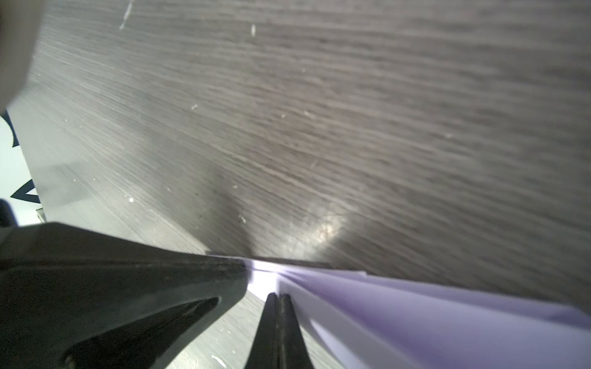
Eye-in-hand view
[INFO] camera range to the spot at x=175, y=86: 98 millimeters
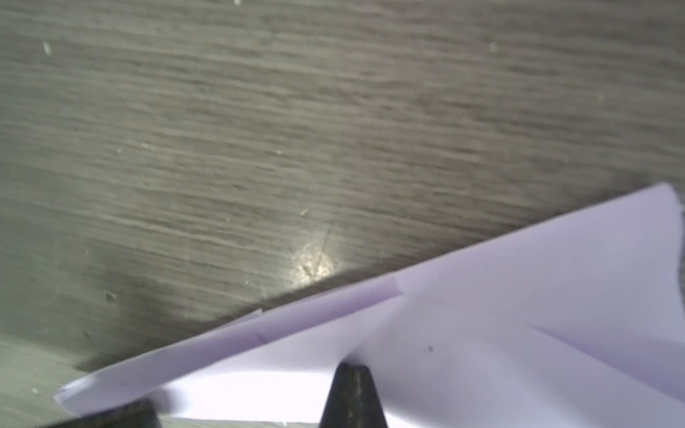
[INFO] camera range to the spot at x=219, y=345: 103 millimeters
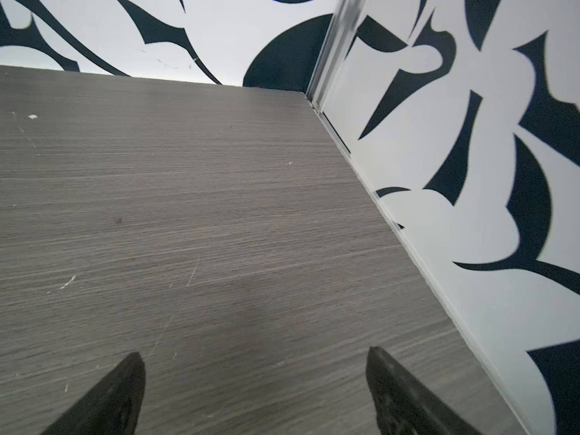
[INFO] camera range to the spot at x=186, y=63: 395 millimeters
